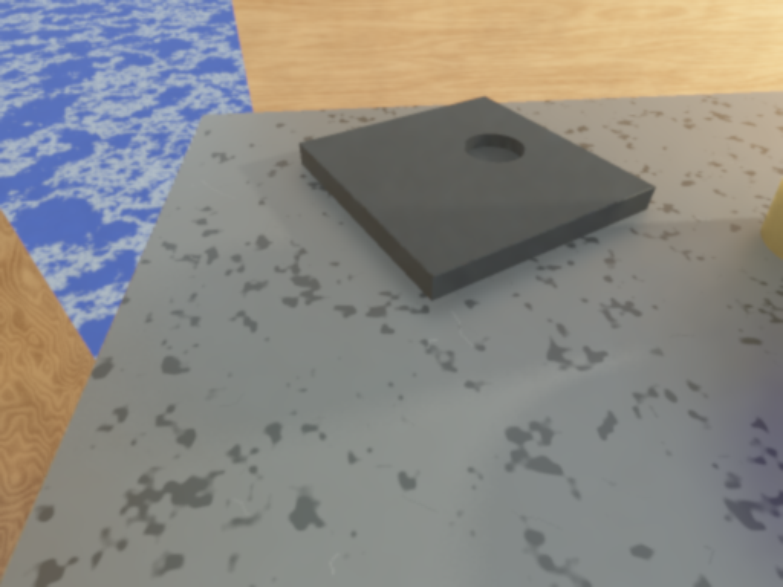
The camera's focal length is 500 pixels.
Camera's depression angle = 43°
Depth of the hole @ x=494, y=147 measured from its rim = 0.8 centimeters
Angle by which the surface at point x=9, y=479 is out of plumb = 0°
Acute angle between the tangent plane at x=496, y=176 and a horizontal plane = 0°
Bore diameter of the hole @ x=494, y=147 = 3.2 centimeters
